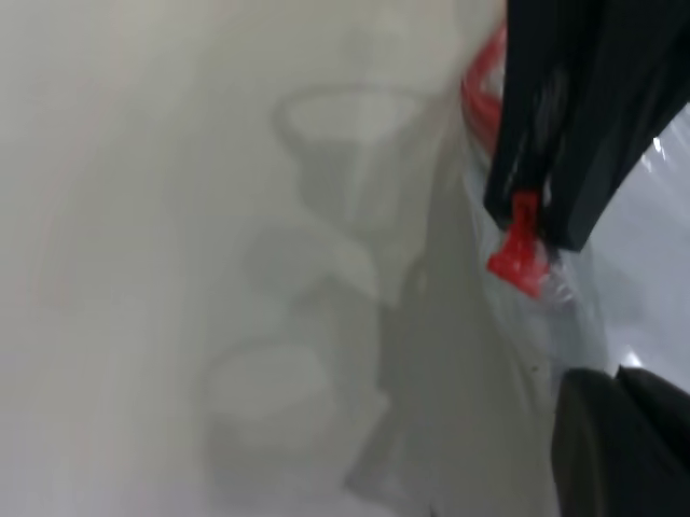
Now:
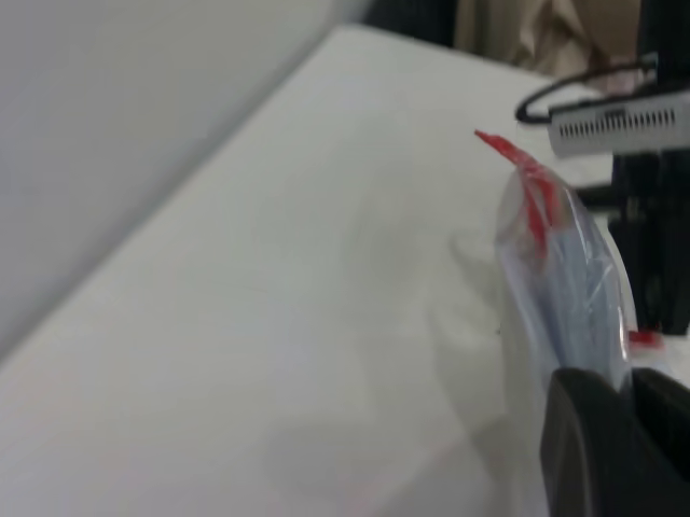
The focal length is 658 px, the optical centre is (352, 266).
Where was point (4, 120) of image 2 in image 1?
out of view
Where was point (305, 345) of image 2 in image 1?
[188, 106]
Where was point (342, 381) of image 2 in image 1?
[241, 144]
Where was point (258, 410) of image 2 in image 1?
[134, 194]
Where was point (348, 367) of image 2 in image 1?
[248, 126]
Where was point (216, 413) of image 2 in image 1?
[78, 204]
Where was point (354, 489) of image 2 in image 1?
[270, 267]
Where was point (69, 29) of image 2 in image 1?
out of view
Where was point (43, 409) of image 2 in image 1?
out of view
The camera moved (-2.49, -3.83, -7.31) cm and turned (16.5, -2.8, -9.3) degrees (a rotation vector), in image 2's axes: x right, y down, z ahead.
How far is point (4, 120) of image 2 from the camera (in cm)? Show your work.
Match in image 1: out of view, so can't triangulate
Depth by eye ~ 35.4 cm
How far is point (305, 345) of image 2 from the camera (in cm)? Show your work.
Match in image 1: (188, 106)
Lens distortion: small
Corrected for the turn = (188, 106) rotated by (-16.5, 2.8, 9.3) degrees = (238, 278)
Parallax in x = 238 - 305 = -67 px
Pixels from centre = 238 - 352 = -114 px
Depth = (focal length * move right - pixels from centre * move ahead) / parallax = (658 * (-2.49) - (-114) * (-7.31)) / (-67) = (-1638.42 - 833.34) / (-67) = -2471.76 / (-67) = 36.9 cm
